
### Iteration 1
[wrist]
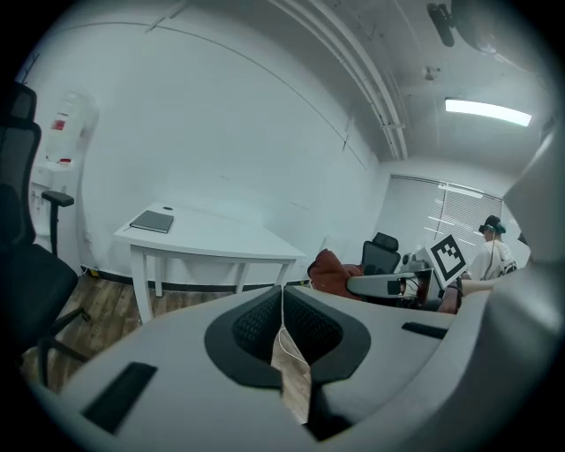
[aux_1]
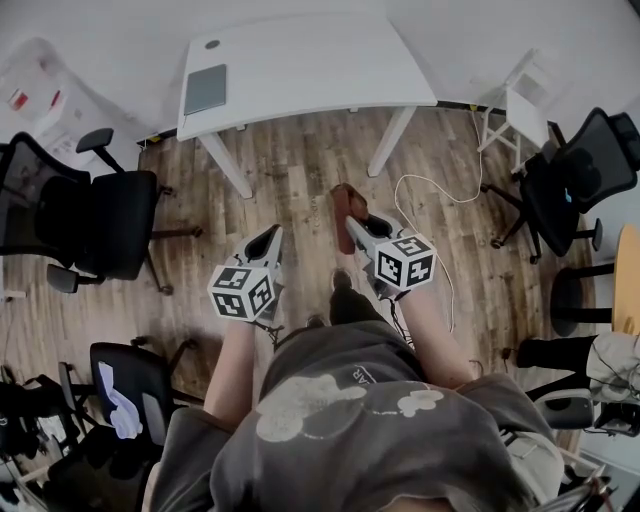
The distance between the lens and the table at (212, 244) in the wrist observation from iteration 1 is 2 feet.
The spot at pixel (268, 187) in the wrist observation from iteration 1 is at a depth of 4 feet.

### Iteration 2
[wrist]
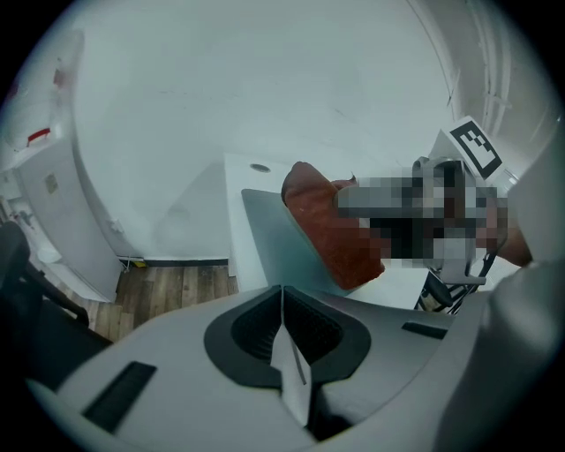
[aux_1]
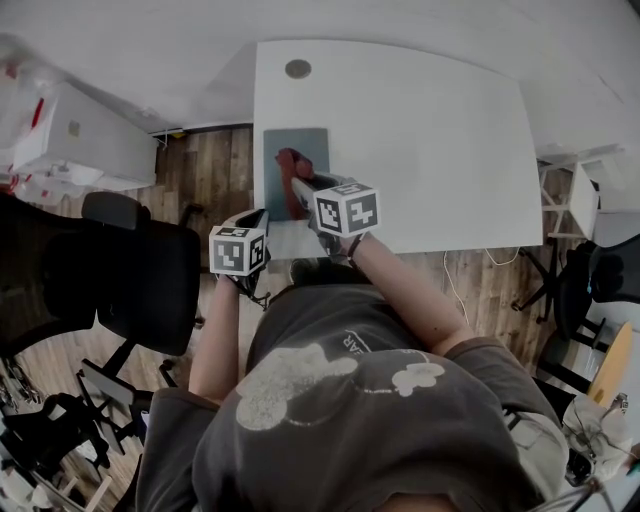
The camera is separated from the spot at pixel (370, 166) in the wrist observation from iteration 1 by 8 feet.
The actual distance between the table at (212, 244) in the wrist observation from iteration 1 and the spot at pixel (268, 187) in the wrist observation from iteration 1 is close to 3 feet.
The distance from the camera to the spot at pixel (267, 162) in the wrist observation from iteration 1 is 4 feet.
